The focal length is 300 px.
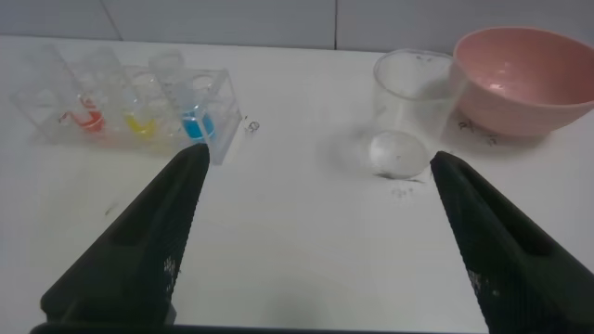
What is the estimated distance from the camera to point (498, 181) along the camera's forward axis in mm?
309

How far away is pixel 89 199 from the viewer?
1.076ft

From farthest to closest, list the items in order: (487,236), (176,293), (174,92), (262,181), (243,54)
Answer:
(243,54)
(262,181)
(174,92)
(176,293)
(487,236)

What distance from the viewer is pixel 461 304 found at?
0.239m

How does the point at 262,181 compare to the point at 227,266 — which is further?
the point at 262,181

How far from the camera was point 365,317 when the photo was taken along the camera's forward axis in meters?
0.237

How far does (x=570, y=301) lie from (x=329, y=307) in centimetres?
20.2

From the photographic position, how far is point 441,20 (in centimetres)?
42.1

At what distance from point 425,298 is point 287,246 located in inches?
4.87

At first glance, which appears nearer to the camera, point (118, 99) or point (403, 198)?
point (403, 198)

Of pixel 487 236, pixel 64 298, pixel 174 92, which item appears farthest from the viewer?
pixel 174 92

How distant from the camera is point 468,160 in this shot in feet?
1.075

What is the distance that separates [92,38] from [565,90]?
73.8 cm

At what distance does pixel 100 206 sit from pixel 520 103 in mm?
432

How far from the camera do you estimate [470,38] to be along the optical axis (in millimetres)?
351

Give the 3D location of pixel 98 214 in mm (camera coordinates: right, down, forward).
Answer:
(-206, 47, 315)

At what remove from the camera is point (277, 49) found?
1.639 ft

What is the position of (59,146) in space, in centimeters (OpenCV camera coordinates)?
(-30.3, -3.1, 38.4)

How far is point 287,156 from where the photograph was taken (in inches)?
13.74

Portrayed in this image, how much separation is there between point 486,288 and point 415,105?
0.191 metres

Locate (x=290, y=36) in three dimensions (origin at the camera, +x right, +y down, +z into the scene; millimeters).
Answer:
(-6, -216, 485)

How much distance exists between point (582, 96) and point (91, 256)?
448mm

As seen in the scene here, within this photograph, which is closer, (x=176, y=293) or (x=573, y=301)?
(x=573, y=301)
